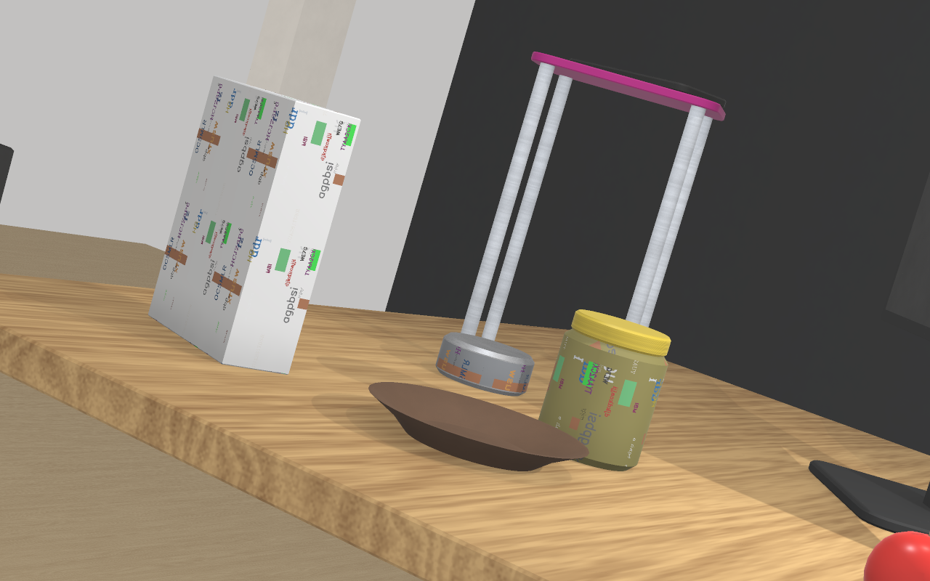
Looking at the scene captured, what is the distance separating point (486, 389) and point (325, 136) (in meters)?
0.32

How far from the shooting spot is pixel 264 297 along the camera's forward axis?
112.1 centimetres

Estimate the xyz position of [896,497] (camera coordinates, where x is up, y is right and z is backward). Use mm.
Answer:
(-184, 382, -1359)

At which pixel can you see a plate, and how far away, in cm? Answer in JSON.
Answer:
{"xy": [477, 427], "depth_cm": 113.1}

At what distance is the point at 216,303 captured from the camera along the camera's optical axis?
113.8 centimetres

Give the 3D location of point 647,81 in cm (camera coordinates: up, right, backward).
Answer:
(19.2, 16.8, -141.2)

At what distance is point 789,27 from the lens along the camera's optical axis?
186.10 inches

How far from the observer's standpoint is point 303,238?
44.37 inches

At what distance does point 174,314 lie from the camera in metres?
1.19

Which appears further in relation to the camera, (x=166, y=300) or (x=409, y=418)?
(x=166, y=300)

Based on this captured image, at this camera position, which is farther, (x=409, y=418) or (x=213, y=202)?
(x=213, y=202)

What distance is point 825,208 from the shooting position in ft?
14.66

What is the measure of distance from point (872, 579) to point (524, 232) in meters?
0.68

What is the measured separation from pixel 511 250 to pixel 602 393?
0.43m

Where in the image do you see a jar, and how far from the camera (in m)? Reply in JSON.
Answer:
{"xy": [607, 387], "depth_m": 1.131}

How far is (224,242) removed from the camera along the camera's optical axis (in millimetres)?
1144

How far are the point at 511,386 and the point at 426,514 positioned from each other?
1.614 feet

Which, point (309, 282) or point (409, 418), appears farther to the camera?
point (309, 282)

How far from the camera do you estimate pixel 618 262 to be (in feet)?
17.03
